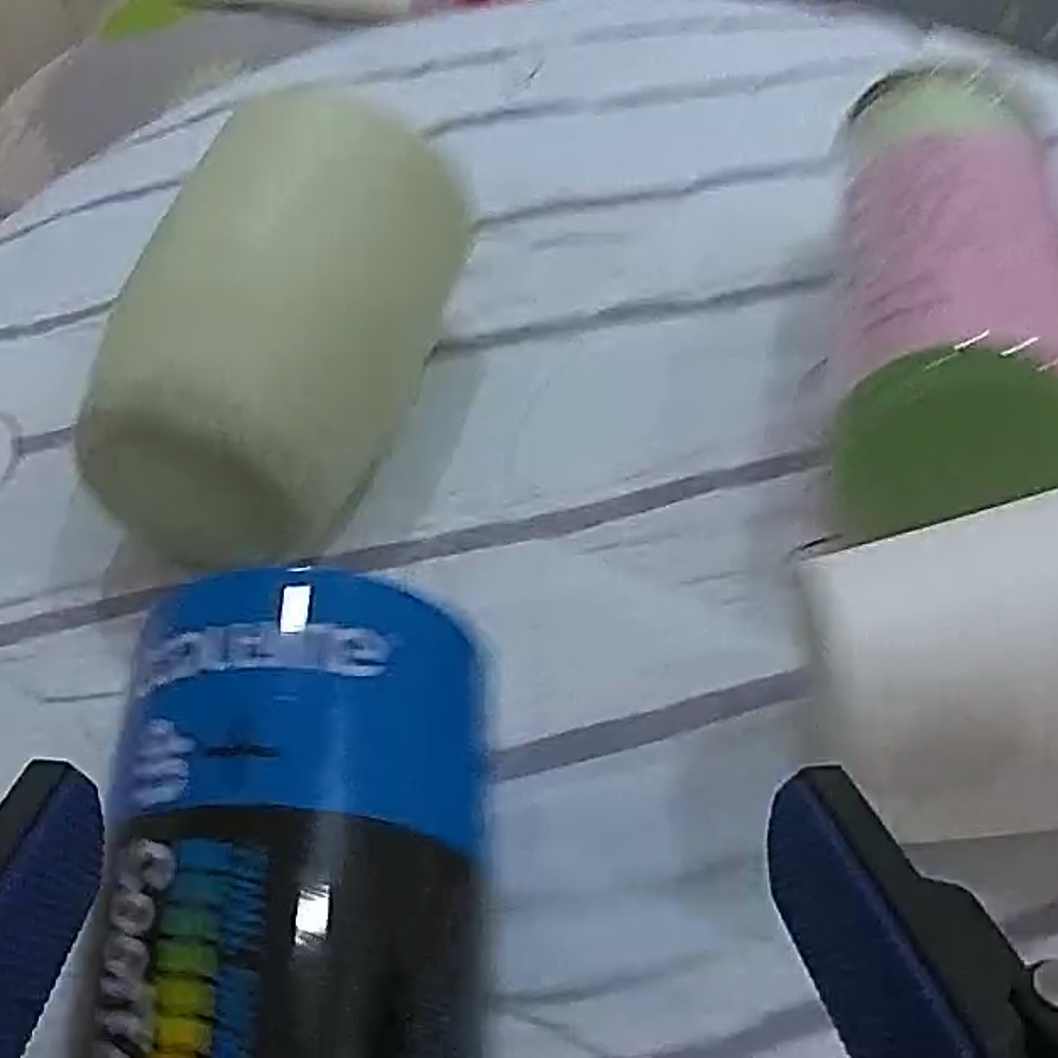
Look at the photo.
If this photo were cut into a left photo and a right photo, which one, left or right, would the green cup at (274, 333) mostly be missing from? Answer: Right
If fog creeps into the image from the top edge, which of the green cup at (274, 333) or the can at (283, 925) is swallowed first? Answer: The green cup
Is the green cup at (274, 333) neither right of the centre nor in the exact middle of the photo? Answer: Yes
